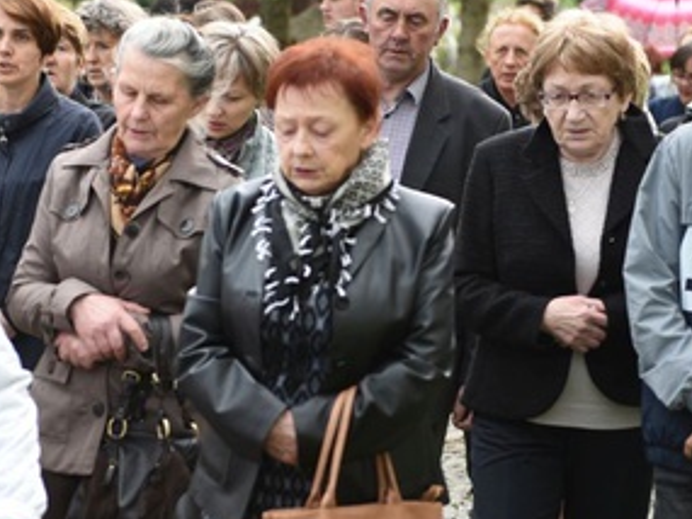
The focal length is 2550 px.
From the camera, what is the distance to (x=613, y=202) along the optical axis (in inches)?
282

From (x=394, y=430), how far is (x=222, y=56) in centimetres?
174

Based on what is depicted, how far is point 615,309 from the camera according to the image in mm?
7035

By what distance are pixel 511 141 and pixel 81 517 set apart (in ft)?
5.39

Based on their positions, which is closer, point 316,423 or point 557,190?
point 316,423

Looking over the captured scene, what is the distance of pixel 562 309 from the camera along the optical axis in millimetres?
6987

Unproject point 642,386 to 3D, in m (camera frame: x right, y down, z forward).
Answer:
(0.81, 0.35, 6.97)

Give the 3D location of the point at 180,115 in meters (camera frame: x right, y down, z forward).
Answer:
(-0.45, -0.39, 6.88)

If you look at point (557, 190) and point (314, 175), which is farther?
point (557, 190)

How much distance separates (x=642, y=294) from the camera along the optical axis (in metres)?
6.58

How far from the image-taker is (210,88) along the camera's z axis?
700cm

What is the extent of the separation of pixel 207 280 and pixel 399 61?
2.20 m

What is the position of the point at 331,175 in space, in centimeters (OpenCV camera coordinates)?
(-4, -20, 610)

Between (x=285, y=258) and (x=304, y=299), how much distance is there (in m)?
0.11

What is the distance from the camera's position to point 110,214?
689cm

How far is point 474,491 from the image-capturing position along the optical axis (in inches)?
286

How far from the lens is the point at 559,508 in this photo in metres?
7.22

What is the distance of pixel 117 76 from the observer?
6915 millimetres

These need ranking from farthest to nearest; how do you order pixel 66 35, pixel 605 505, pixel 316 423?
pixel 66 35
pixel 605 505
pixel 316 423

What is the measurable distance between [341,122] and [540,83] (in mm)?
1264

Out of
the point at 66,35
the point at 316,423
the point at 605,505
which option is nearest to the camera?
the point at 316,423

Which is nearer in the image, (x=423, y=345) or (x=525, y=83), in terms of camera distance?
(x=423, y=345)

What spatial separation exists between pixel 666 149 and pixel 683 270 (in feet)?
1.05
